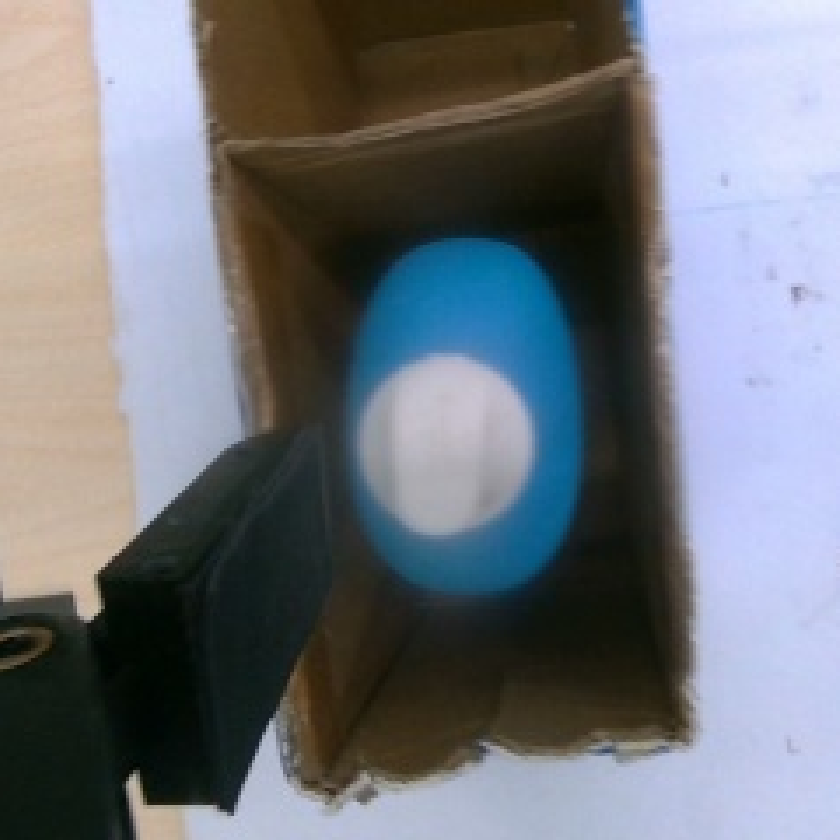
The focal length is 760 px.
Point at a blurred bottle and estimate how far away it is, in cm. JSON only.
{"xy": [463, 421], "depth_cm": 13.9}
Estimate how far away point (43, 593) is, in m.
0.357
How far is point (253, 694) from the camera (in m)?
0.078
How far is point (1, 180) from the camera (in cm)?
35.2
